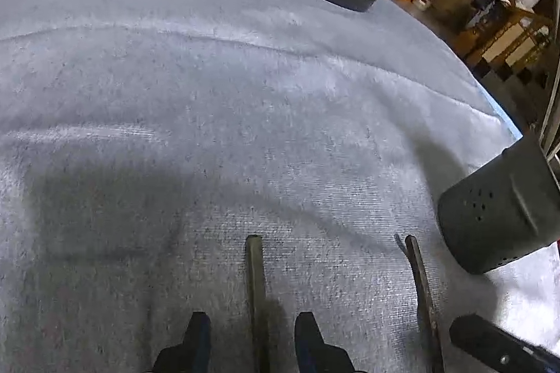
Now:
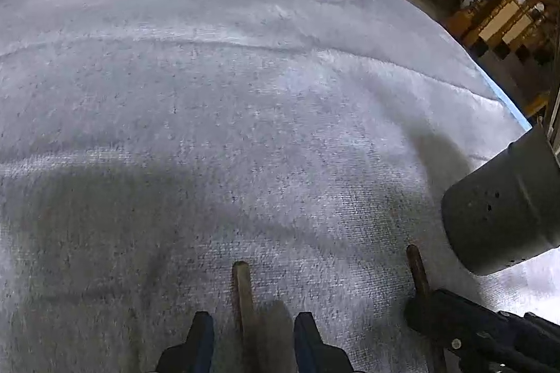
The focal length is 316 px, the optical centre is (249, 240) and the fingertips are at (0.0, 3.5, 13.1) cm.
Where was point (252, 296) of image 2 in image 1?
[263, 269]
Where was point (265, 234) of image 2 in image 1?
[277, 213]
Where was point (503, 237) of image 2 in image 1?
[496, 236]
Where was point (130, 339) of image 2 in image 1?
[143, 302]
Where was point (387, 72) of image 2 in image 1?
[391, 81]
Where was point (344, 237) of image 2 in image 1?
[347, 224]
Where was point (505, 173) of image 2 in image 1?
[499, 175]
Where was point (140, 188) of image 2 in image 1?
[162, 164]
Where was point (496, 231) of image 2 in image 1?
[489, 229]
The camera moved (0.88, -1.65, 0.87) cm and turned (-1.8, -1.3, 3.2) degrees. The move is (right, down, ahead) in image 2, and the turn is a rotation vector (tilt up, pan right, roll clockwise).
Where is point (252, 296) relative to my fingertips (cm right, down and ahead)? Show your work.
Same point in image 1: (263, 269)
Lens distortion: small
Without the rotation = (263, 269) rotated by (1.8, 1.3, -3.2) degrees = (271, 258)
Disparity in y = 258 - 296 = -38 px
Pixels from centre = 258 - 240 = 18 px
Depth = (focal length * move down - pixels from centre * move ahead) / disparity = (316 * (-1.65) - 18 * 0.87) / (-38) = (-521.4 - 15.66) / (-38) = -537.06 / (-38) = 14.1 cm
Right of the camera = (x - centre x) * depth / focal length = (252 - 249) * 14.1 / 316 = 0.1 cm
Down from the camera = (y - centre y) * depth / focal length = (296 - 240) * 14.1 / 316 = 2.5 cm
From the fingertips = (right, down, depth) - fingertips = (0.1, 2.5, 14.1) - (0.0, 3.5, 13.1) = (0.1, -1.0, 1.0) cm
Between the fingers? maybe
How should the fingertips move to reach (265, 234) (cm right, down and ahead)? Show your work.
Same point in image 1: (277, 213)
Lens distortion: small
Without the rotation = (277, 213) rotated by (1.8, 1.3, -3.2) degrees = (283, 201)
Disparity in y = 201 - 234 = -33 px
Pixels from centre = 201 - 240 = -39 px
Depth = (focal length * move down - pixels from centre * move ahead) / disparity = (316 * (-1.65) - (-39) * 0.87) / (-33) = (-521.4 - (-33.93)) / (-33) = -487.47 / (-33) = 14.8 cm
Right of the camera = (x - centre x) * depth / focal length = (265 - 249) * 14.8 / 316 = 0.7 cm
Down from the camera = (y - centre y) * depth / focal length = (234 - 240) * 14.8 / 316 = -0.3 cm
From the fingertips = (right, down, depth) - fingertips = (0.7, -0.3, 14.8) - (0.0, 3.5, 13.1) = (0.7, -3.8, 1.7) cm
Between the fingers? no
